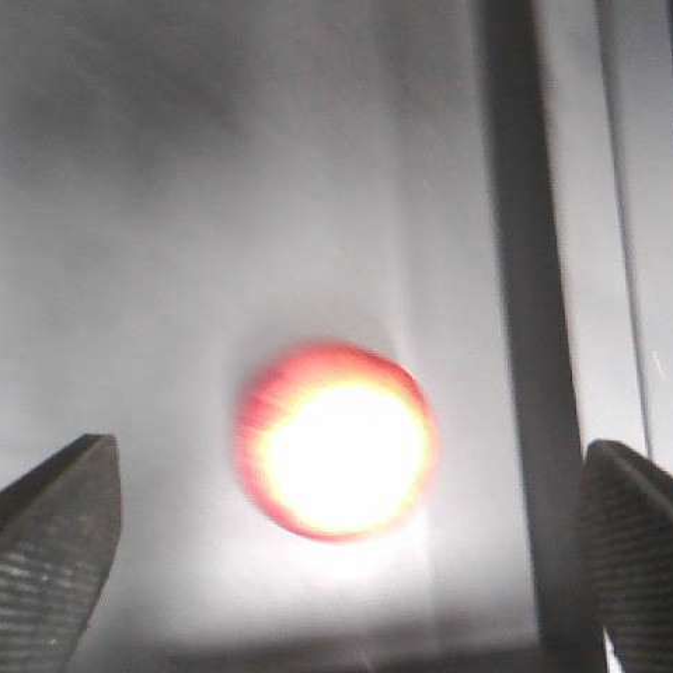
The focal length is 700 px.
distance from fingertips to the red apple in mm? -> 132 millimeters
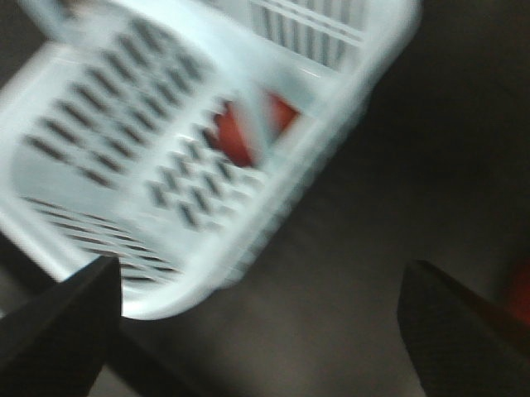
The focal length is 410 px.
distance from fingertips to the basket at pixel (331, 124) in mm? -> 151 millimeters
